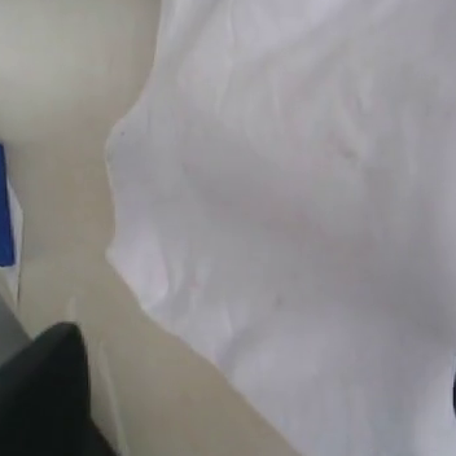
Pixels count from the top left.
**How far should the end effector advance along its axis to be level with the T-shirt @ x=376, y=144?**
133 mm

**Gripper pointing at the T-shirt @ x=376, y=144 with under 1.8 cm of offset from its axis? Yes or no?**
No

